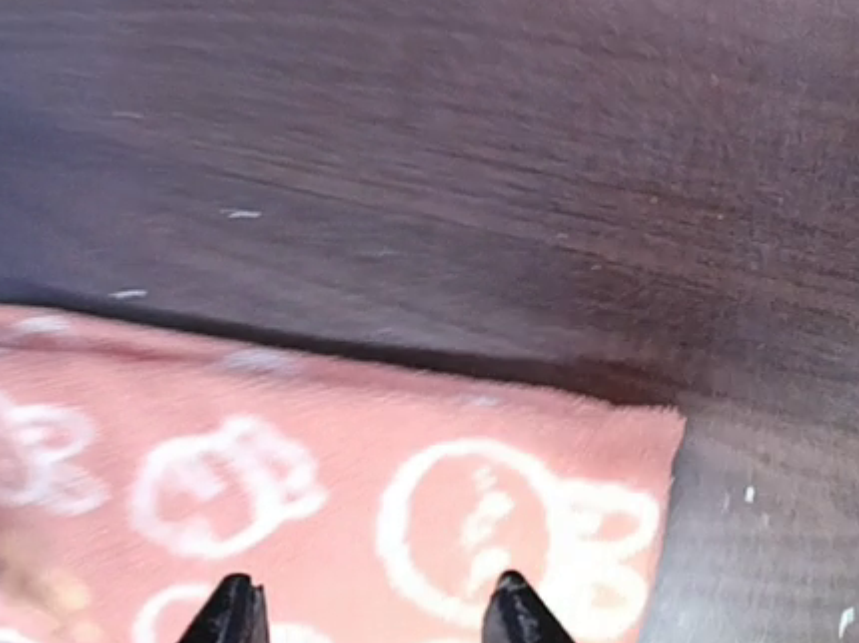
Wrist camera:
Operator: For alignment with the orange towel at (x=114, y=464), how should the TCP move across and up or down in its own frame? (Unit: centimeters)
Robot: left by 7.7 centimeters / down by 5.2 centimeters
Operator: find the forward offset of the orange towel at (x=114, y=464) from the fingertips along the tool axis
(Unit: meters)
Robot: 0.085 meters
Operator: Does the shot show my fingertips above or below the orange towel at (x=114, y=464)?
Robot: below
